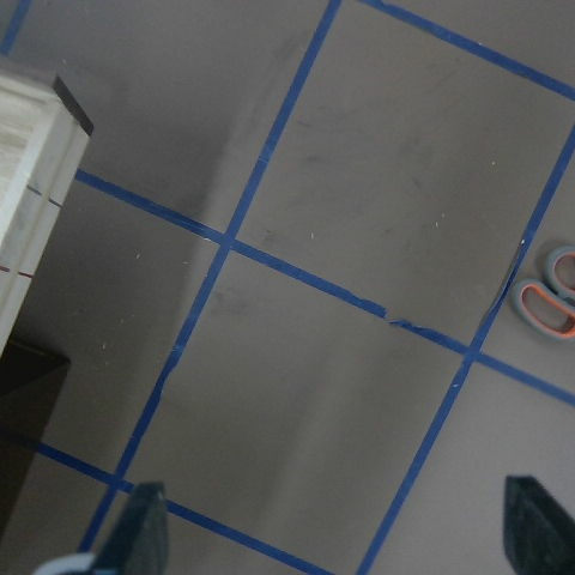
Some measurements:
Estimate the straight-line distance from the gripper tips to the blue tape grid @ (228, 240). Measure in cm.
34.8
